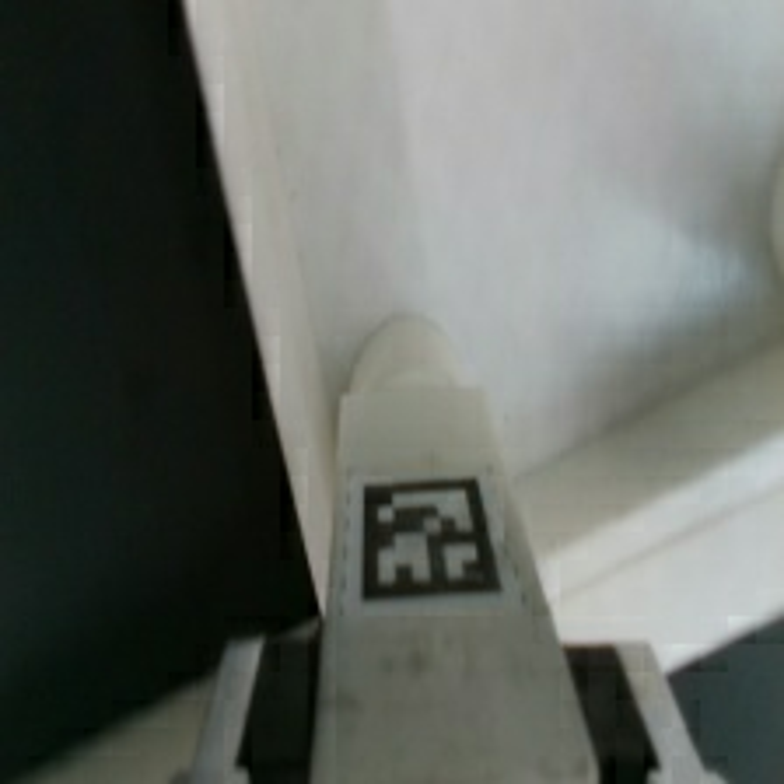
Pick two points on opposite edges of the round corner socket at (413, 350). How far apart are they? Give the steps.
Physical size ≈ 2.2 cm
Endpoints: (362, 355), (449, 348)
Apparent size = √((449 − 362)² + (355 − 348)²) = 87 px
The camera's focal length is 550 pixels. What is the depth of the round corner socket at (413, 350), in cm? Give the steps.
Distance = focal length × physical size / apparent size = 550 × 2.2 / 87 = 13.9 cm
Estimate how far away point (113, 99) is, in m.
0.130
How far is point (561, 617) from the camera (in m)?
0.129
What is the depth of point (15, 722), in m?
0.161
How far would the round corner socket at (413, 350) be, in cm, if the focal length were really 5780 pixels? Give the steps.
Distance = focal length × physical size / apparent size = 5780 × 2.2 / 87 = 146.2 cm
